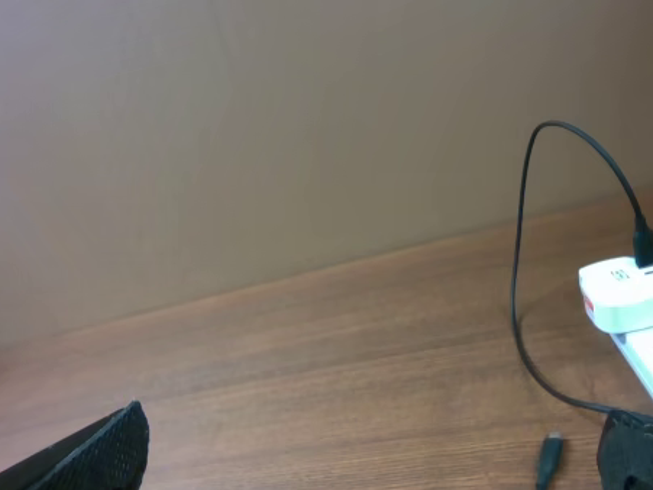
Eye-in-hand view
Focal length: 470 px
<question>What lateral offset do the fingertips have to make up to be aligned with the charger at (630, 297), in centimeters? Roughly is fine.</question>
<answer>Looks like 17 centimetres right.</answer>
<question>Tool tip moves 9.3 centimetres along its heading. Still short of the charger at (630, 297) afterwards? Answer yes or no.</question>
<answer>yes</answer>
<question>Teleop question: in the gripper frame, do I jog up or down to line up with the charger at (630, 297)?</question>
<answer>It's down.</answer>
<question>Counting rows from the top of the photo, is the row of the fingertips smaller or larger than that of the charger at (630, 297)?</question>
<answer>The row number is larger for the fingertips.</answer>
